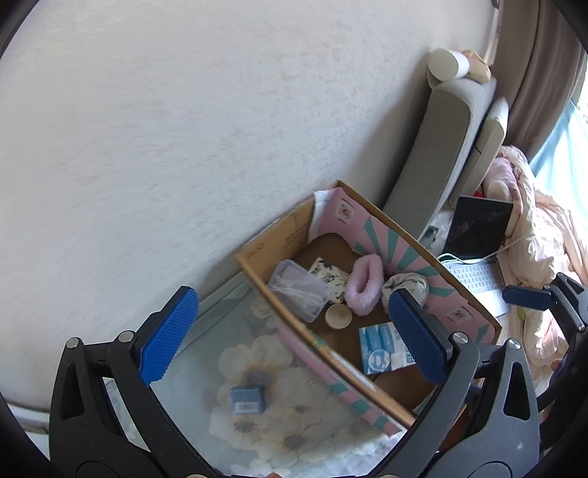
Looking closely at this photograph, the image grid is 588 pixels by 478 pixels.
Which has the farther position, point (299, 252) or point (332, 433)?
point (299, 252)

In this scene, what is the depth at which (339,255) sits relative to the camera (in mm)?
353

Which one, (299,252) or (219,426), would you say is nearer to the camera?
(219,426)

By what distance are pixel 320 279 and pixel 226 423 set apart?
254mm

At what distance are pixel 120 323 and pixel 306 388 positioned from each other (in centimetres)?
26.2

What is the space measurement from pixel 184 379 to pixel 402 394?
12.41 inches

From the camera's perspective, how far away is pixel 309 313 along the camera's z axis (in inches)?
11.59

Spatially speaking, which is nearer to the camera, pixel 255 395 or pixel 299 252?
pixel 255 395

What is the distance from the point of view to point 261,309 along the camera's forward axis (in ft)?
1.026

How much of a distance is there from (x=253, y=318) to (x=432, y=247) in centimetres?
67.3

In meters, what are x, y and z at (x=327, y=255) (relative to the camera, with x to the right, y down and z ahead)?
(0.057, 0.023, 0.353)

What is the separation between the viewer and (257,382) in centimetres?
26.2

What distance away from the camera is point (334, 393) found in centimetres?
25.5

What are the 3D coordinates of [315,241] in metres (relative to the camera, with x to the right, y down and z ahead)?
(0.041, 0.000, 0.369)

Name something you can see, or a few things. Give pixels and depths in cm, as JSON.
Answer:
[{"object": "small grey box", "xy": [248, 399], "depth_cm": 23.6}]

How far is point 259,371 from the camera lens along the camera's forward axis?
0.270 metres

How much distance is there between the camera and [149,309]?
0.246m

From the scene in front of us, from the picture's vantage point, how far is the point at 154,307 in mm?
252
